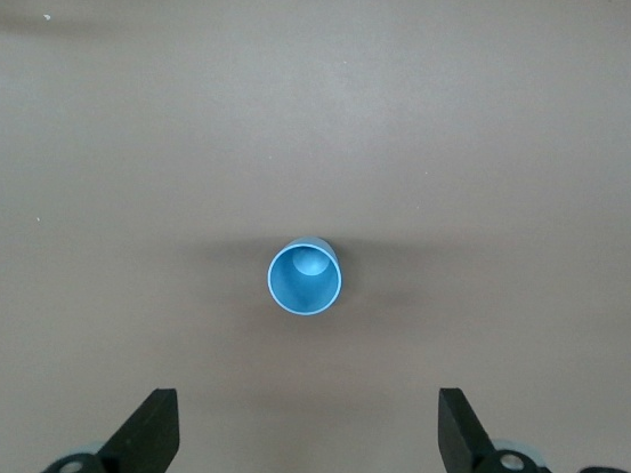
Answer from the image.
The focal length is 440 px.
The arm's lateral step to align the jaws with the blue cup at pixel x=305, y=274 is 3.2 centimetres left.
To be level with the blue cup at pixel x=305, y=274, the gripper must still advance 40.3 centimetres.
